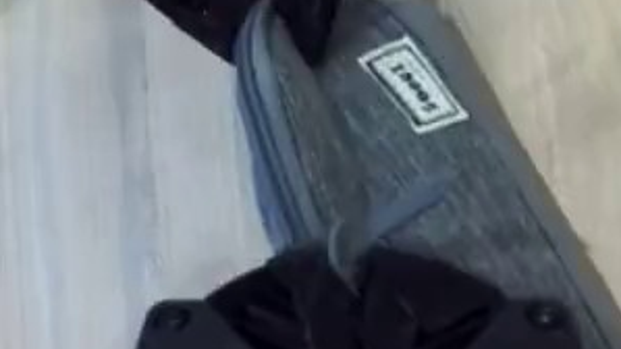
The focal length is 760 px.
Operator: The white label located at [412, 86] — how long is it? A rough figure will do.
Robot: 3 cm
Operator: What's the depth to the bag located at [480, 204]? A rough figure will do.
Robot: 22 cm
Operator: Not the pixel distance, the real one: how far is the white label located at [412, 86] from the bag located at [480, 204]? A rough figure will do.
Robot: 4 cm
